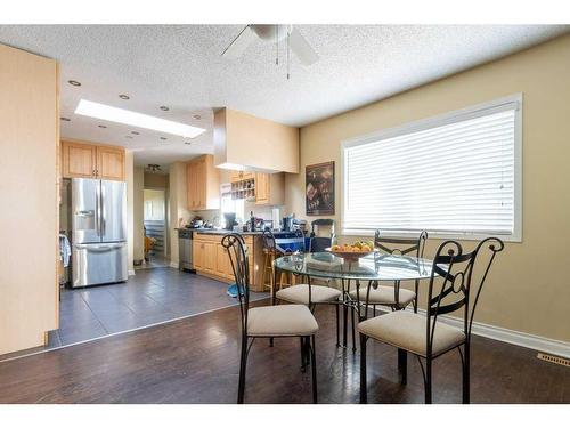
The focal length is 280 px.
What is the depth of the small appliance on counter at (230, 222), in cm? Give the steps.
Edge pixels: (230, 212), (230, 230)
Physical size ~ 36.1 cm
Size in the image = 230 - 212 = 18 px
Distance from the camera = focal length * physical size / size in the image = 280 * 36.1 / 18 = 561.6 cm
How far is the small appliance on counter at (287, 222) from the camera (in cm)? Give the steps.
Edge pixels: (287, 215), (287, 231)
Physical size ~ 25.5 cm
Size in the image = 231 - 215 = 16 px
Distance from the camera = focal length * physical size / size in the image = 280 * 25.5 / 16 = 446.2 cm
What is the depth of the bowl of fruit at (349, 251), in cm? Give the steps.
Edge pixels: (326, 249), (373, 243)
Physical size ~ 34.0 cm
Size in the image = sqrt((373 - 326)**2 + (249 - 243)**2) = 47 px
Distance from the camera = focal length * physical size / size in the image = 280 * 34.0 / 47 = 202.6 cm
